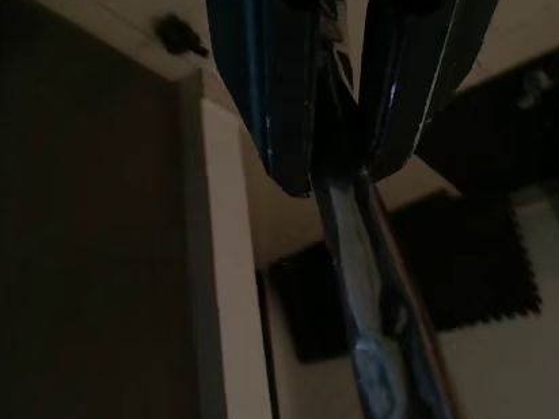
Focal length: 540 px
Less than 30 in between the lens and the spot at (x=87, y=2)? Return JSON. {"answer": false}
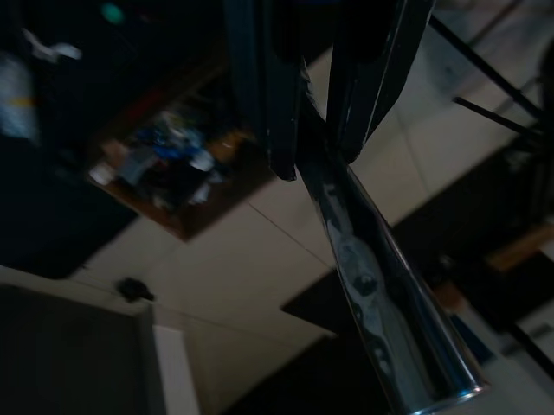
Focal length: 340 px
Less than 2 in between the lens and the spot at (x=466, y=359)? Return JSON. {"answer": false}
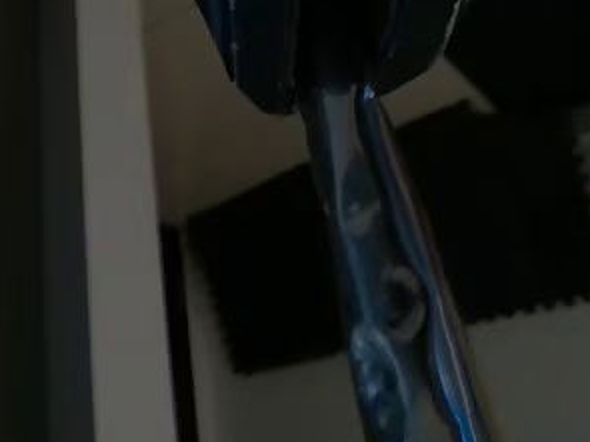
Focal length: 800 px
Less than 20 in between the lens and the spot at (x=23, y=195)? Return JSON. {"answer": false}
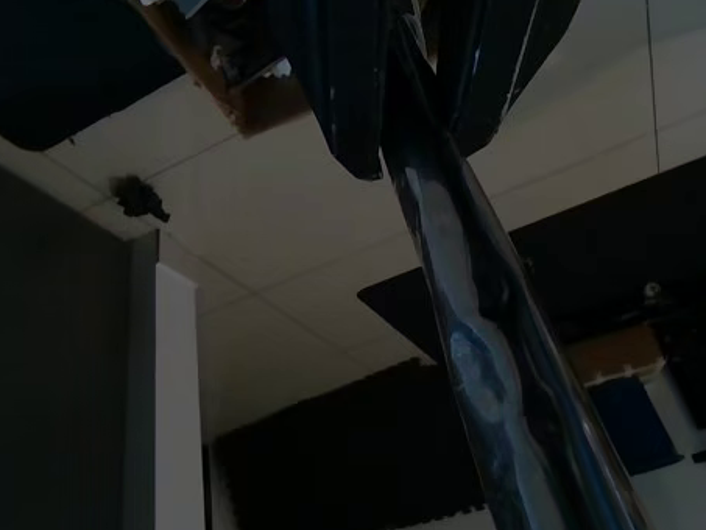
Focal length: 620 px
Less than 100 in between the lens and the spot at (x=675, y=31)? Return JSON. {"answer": true}
